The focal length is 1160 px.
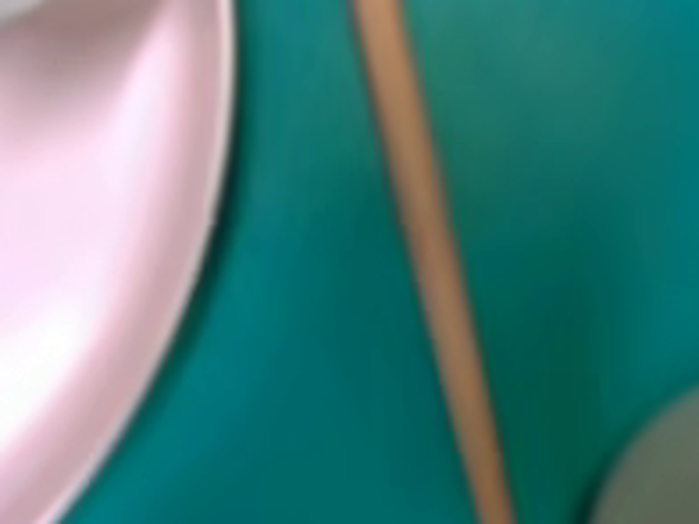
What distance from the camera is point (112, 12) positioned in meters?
0.18

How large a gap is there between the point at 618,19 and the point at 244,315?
7.4 cm

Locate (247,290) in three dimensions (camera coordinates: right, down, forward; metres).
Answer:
(-0.014, 0.004, 0.185)

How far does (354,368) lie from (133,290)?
3.4 centimetres

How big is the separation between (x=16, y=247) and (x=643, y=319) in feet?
0.30

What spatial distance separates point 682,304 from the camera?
180 mm

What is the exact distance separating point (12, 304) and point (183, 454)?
32 millimetres

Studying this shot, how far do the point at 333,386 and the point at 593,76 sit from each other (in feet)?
0.21

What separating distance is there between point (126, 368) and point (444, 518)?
0.169ft

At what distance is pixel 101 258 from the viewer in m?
0.18

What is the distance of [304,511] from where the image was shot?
0.607 feet

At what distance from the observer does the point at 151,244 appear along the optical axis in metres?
0.18

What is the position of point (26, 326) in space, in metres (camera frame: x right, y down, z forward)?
(-0.044, 0.009, 0.182)

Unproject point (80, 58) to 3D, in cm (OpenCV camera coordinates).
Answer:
(-3.7, -3.0, 18.0)

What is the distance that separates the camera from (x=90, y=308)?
0.18 m

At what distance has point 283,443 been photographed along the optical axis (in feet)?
0.61

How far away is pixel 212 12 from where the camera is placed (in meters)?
0.17

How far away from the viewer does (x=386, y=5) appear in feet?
0.59
